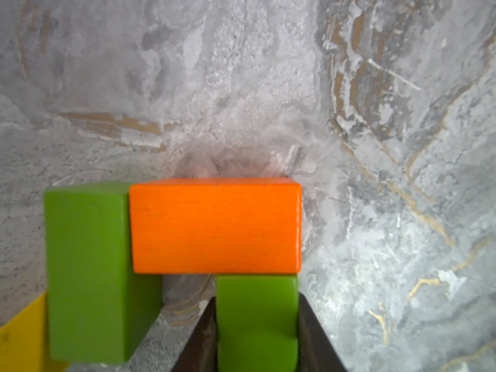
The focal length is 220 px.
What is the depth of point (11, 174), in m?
0.10
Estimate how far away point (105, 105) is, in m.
0.10
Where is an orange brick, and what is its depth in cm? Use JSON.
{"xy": [216, 226], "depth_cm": 7.5}
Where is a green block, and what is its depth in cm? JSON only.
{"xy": [256, 319], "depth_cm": 7.7}
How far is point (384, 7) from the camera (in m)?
0.09
